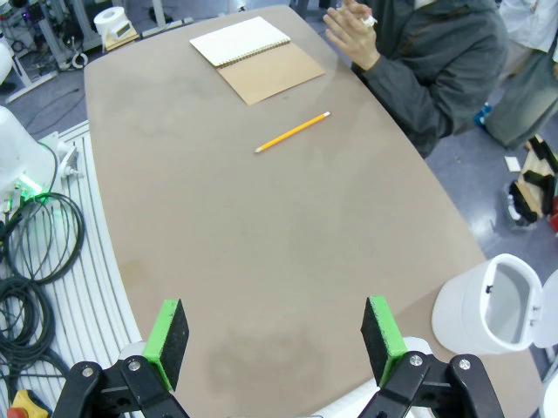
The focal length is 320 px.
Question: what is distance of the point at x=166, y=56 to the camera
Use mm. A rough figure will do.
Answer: around 664 millimetres

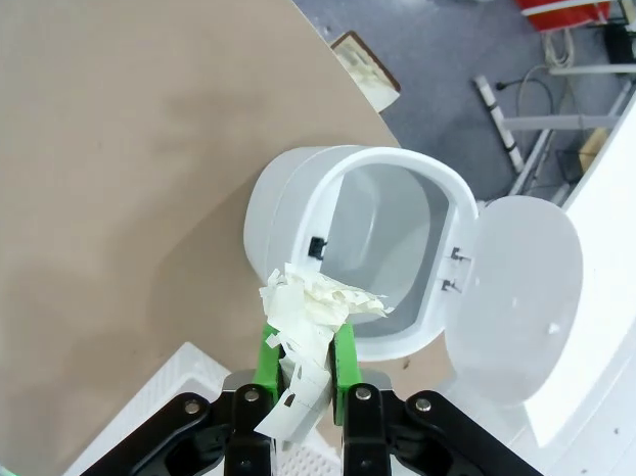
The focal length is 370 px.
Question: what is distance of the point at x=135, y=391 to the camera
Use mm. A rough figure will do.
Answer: around 312 millimetres

